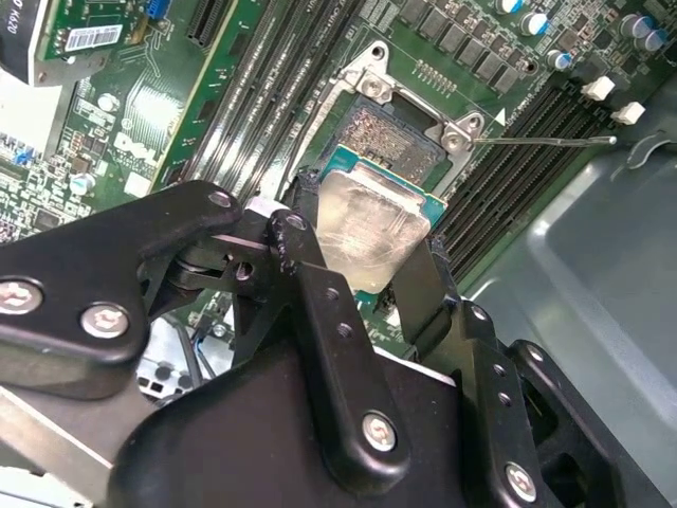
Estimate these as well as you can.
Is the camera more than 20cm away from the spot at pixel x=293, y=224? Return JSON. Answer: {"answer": false}
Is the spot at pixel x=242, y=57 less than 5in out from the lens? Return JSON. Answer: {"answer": false}
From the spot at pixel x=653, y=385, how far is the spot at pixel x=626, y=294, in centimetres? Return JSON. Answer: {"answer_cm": 3.8}
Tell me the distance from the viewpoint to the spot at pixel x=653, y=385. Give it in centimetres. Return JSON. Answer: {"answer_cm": 14.0}
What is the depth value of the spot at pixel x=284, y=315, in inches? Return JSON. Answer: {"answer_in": 3.6}
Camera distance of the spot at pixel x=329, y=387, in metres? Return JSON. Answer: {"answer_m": 0.066}
